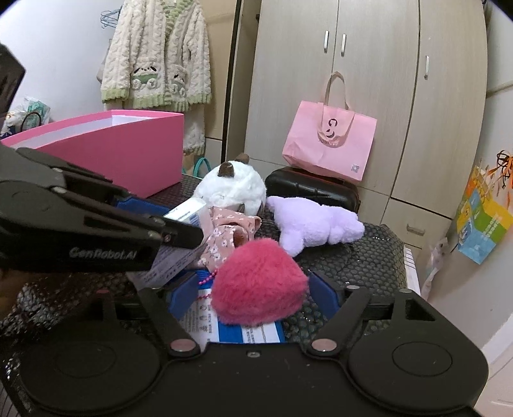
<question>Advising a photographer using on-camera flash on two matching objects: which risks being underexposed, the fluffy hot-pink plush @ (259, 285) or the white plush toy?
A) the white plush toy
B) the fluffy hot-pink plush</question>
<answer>A</answer>
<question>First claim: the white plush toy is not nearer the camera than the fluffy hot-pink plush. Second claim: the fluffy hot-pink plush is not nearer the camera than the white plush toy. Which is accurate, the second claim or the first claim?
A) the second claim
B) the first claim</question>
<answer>B</answer>
